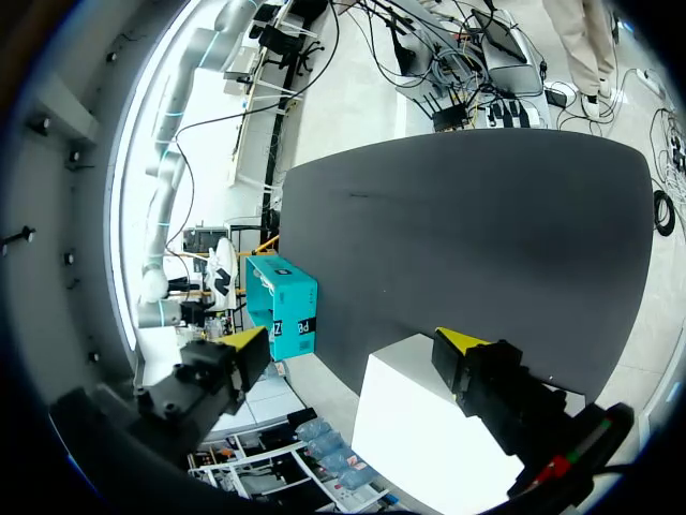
Q1. What's the length of the vector from the white box near (429, 429) to the spot at pixel (367, 74)? In metres, please.
A1. Looks like 2.374 meters.

Q2. is the spot at pixel (403, 269) more distant from the lens than the white box near (429, 429)
A2. yep

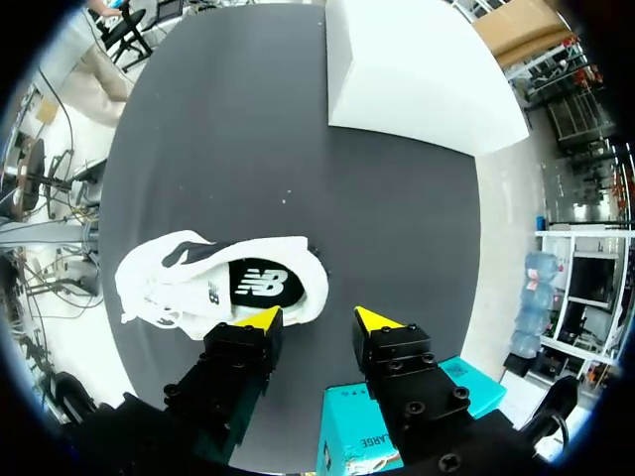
Q3. What's the length of the vector from the shoe near (218, 283) to the spot at pixel (335, 143)? In metres, please.
A3. Looks like 0.230 meters.

Q4. is the spot at pixel (371, 285) more distant from the lens than the shoe near (218, 283)
A4. yep

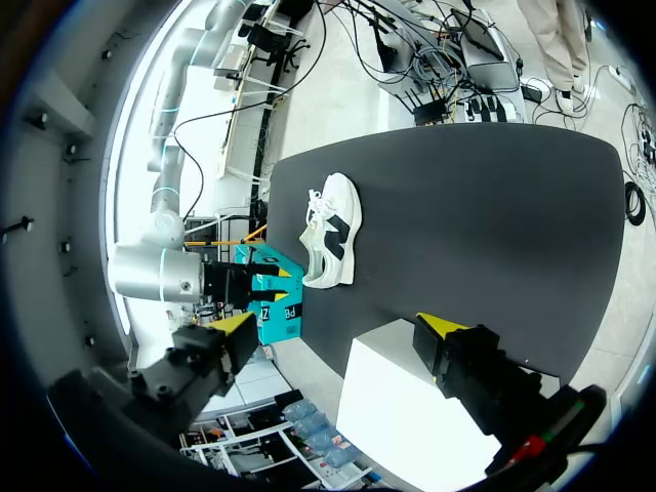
Q5. What's the length of the vector from the box near (400, 410) to the spot at pixel (517, 238)? In metres, please.
A5. Looks like 0.326 meters.

Q6. is the spot at pixel (259, 87) more distant from the lens than the shoe near (333, 231)
A6. yep

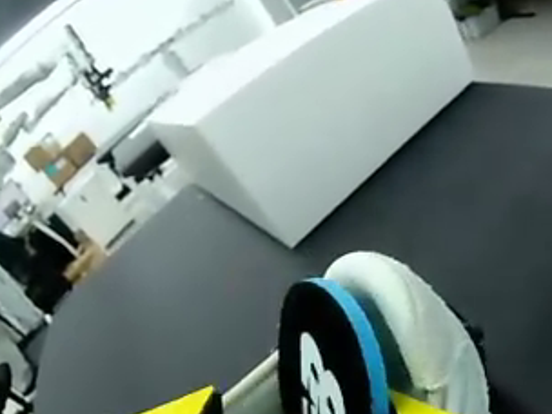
Q7. What's the length of the vector from the insole near (331, 405) to the spot at pixel (144, 4)? In metres, please.
A7. Looks like 4.969 meters.

Q8. is the spot at pixel (78, 167) more distant from the lens than the spot at pixel (325, 382)
A8. yep

